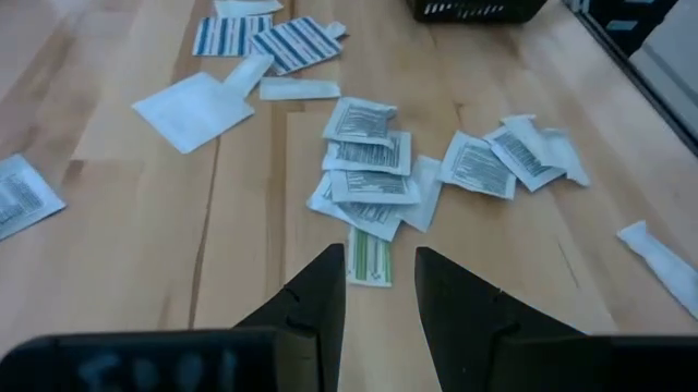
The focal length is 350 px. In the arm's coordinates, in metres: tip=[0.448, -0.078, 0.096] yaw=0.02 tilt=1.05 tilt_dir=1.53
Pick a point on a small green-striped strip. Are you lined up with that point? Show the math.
Small green-striped strip: pixel (368, 259)
Going straight down, the gripper lands at: (355, 345)
Error right in the picture ≈ 0.007 m
Error up in the picture ≈ 0.045 m
Picture right, in the arm's axes = (cos(yaw), sin(yaw)) = (cos(0.02), sin(0.02)) = (1.000, 0.020)
Picture up, in the arm's axes = (-sin(yaw), cos(yaw)) = (-0.020, 1.000)
Move = error right * picture right + error up * picture up = 0.007 * (1.000, 0.020) + 0.045 * (-0.020, 1.000) = (0.006, 0.045) m
Target = tip + move = (0.448, -0.078) + (0.006, 0.045) = (0.454, -0.033) m
Length of the move = sqrt(0.006^2 + 0.045^2) = 0.045 m
Lined up (within 0.02 m)? 0.045 >= 0.02, so no
